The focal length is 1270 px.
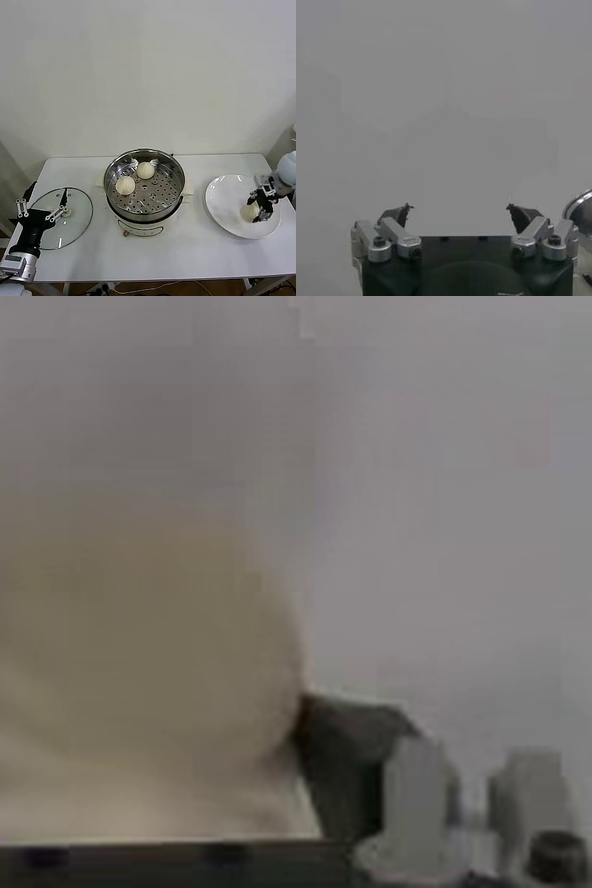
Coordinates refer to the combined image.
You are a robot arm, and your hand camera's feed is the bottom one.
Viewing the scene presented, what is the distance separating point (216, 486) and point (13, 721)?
0.077 meters

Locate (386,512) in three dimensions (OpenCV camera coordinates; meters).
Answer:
(0.018, -0.018, 0.284)

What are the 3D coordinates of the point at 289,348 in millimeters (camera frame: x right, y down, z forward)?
(-2, -53, 273)

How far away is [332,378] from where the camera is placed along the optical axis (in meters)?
0.277

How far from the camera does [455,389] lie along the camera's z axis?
0.930 ft

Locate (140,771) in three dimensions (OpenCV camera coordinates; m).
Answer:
(-0.028, 0.031, 0.224)

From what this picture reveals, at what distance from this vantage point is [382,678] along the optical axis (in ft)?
0.944

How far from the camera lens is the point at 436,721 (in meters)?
0.292

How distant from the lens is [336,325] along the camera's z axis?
27.5 centimetres

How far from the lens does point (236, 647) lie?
9.11 inches

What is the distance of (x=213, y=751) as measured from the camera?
22.8 cm

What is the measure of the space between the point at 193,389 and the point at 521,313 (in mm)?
74

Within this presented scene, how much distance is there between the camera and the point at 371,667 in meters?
0.287

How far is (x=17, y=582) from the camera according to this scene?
22.4 centimetres
